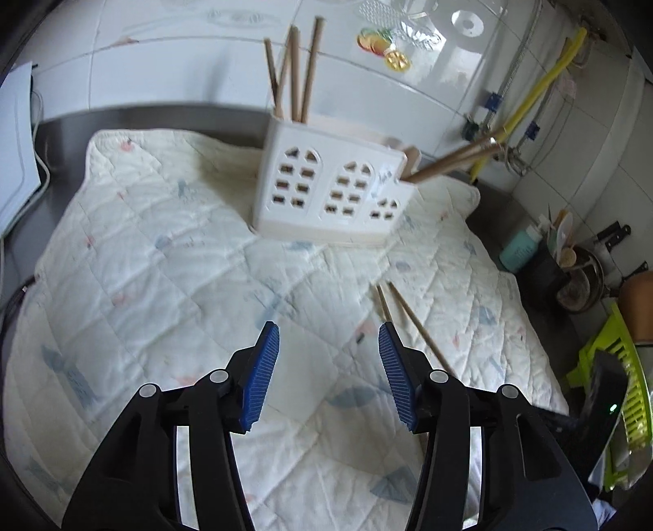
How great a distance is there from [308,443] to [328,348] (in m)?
0.091

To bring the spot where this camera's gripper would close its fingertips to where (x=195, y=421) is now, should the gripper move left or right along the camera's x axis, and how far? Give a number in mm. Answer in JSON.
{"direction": "left", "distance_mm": 36}

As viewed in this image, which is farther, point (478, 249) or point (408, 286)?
point (478, 249)

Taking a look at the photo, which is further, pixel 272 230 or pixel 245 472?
pixel 272 230

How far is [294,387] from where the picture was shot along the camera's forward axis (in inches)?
7.38

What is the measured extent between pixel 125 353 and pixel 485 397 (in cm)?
23.8

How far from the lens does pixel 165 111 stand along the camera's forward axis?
0.259m

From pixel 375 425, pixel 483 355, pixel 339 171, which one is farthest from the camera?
pixel 483 355

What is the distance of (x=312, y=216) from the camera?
0.290 meters

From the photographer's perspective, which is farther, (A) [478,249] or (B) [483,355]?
(A) [478,249]

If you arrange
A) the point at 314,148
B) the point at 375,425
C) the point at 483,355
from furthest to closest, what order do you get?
the point at 483,355
the point at 314,148
the point at 375,425

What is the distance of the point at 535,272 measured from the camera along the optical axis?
43.0cm

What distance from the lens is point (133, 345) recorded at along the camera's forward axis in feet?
0.509

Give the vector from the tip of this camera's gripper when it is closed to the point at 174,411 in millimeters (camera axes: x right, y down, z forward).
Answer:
(-49, 12, -72)

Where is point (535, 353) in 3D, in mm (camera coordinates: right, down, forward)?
(362, 157, 309)

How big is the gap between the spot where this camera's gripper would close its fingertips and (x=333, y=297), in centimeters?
13.6

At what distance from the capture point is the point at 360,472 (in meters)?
0.148

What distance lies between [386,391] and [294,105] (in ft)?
0.909

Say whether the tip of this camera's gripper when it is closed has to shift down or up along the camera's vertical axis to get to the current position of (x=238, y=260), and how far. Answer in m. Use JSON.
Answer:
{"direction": "up", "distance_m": 0.038}

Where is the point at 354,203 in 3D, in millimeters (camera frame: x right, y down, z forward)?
(30, -70, 288)

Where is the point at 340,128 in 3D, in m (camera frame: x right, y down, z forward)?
(0.014, -0.164, 0.273)

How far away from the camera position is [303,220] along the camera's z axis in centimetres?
29.3

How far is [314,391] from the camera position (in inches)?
7.50

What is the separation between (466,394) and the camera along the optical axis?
62 millimetres

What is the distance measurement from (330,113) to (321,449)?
433mm

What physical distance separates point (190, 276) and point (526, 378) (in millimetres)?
467

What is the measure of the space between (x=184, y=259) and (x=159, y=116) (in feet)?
0.778
